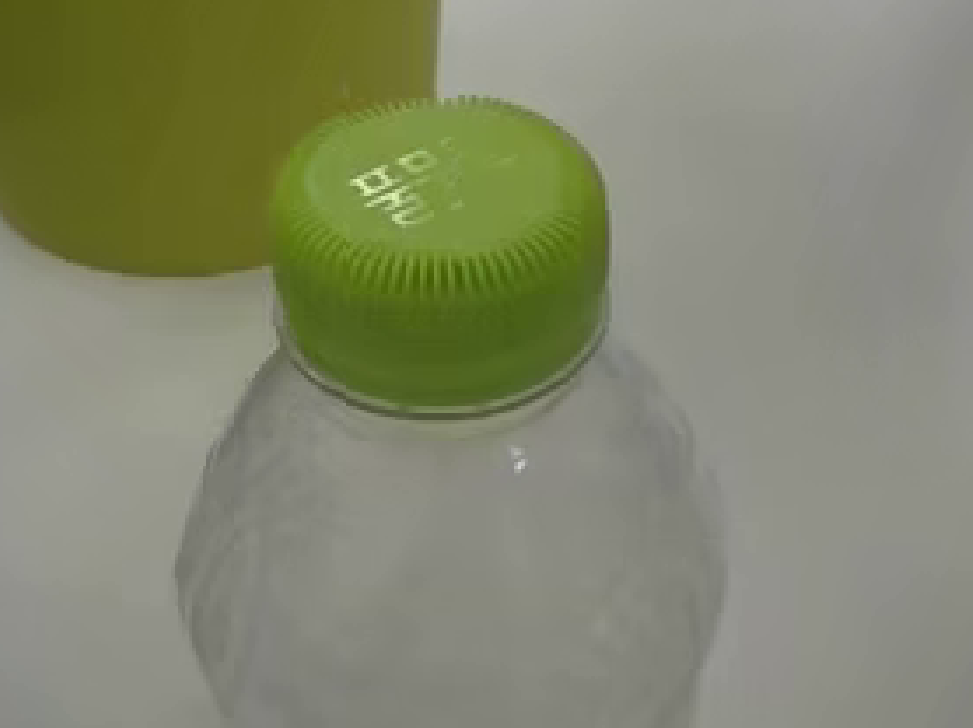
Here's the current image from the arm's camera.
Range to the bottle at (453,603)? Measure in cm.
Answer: 13.8
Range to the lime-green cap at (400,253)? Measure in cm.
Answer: 11.7
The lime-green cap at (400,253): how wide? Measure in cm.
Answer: 3.0
